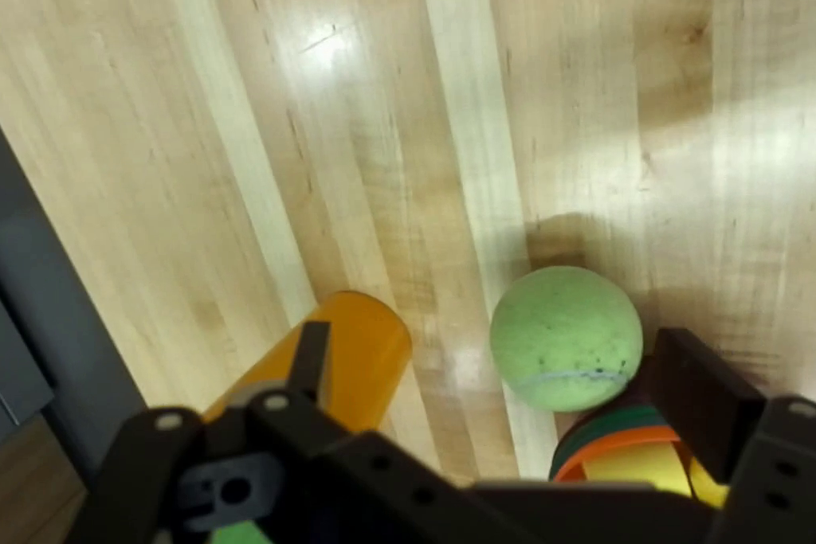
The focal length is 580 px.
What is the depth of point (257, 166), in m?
0.319
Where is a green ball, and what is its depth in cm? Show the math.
Pixel: (566, 326)
Opposite edges: (490, 339), (642, 339)
Size in pixels = 642 - 490 = 152 px
Actual size: about 6.2 cm
Depth = focal length * actual size / size in pixels = 580 * 6.2 / 152 = 23.7 cm
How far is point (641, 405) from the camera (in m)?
0.258
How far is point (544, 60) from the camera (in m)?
0.237
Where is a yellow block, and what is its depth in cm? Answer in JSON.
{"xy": [644, 462], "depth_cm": 24.7}
